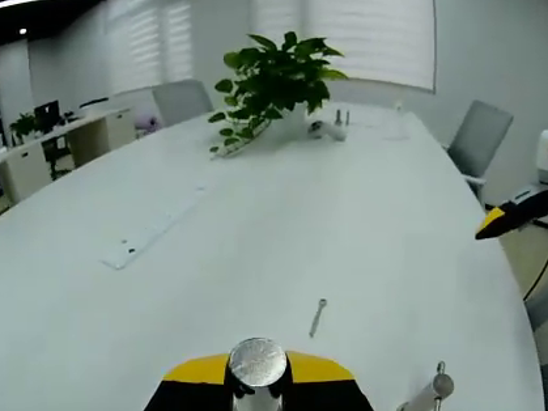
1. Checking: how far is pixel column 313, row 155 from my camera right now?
Approximately 0.76 m
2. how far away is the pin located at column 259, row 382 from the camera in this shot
Approximately 0.08 m
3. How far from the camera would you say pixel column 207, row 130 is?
Approximately 1.08 m
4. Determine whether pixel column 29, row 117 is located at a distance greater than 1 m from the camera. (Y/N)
Y
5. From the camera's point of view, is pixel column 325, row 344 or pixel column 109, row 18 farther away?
Pixel column 109, row 18
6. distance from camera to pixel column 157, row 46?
Approximately 2.75 m
